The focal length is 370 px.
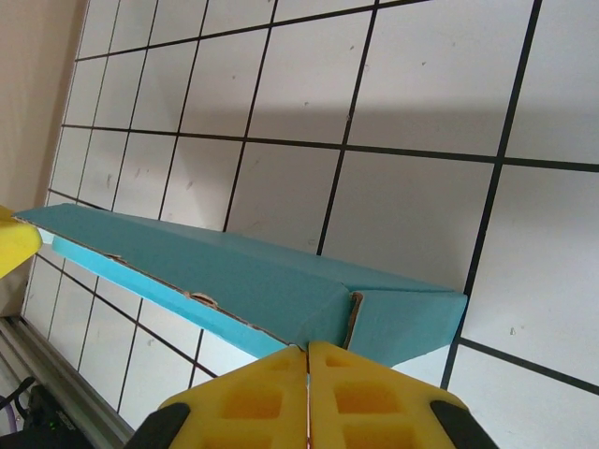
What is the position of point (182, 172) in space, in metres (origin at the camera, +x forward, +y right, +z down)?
(0.365, -0.116, -0.055)

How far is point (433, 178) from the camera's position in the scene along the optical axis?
219mm

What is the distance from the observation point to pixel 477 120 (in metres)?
0.21

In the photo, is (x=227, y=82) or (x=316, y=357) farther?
(x=227, y=82)

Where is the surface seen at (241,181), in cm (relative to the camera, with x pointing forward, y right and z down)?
(31.5, -5.0, -4.0)

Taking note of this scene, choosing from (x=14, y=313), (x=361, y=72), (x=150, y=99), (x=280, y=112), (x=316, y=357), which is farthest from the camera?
(x=14, y=313)

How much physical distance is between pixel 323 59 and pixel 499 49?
122 mm

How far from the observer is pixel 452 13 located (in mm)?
222

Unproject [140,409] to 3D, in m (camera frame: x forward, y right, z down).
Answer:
(0.362, -0.157, 0.179)

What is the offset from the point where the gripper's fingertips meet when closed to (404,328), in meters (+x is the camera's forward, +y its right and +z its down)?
(0.043, 0.037, 0.003)

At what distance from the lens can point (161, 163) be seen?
0.39 metres

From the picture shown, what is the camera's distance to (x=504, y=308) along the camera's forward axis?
0.622 ft

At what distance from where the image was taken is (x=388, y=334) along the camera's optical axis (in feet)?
0.41

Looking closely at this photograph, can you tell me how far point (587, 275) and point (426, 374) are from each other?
9.5cm

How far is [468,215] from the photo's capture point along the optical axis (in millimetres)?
205

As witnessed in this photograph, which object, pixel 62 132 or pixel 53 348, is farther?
pixel 62 132

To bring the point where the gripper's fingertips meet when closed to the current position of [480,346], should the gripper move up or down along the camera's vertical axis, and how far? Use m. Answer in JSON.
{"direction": "down", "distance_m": 0.028}

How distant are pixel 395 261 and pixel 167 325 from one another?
9.25 inches

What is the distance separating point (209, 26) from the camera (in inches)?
14.45

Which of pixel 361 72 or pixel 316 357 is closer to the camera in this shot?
pixel 316 357

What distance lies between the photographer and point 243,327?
0.10 m

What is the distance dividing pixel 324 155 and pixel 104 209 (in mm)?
317

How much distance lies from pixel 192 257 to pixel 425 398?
94 mm

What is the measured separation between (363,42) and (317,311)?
0.23 meters

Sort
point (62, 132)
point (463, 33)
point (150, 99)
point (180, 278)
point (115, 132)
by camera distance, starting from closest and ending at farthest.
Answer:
point (180, 278)
point (463, 33)
point (150, 99)
point (115, 132)
point (62, 132)

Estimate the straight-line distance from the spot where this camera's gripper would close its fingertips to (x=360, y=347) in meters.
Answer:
0.02

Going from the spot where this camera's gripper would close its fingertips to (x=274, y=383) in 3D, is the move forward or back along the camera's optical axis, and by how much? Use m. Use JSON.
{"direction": "back", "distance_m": 0.022}
